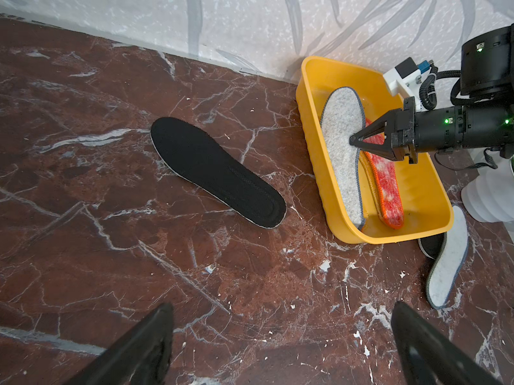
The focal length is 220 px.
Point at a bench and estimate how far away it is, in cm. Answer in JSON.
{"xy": [110, 249], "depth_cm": 25.3}
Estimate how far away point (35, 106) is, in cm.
28.4
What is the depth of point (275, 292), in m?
0.298
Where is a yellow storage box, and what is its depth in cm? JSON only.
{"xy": [417, 193], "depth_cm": 44.6}
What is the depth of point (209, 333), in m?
0.255
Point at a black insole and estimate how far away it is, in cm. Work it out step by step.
Pixel: (217, 172)
Edges: (151, 125), (284, 217)
Apparent span = √((284 − 151)² + (217 − 125)²) = 162 px
Physical span ≈ 23.7 cm
Depth = focal length × physical span ÷ apparent span = 220 × 23.7 ÷ 162 = 32.2 cm
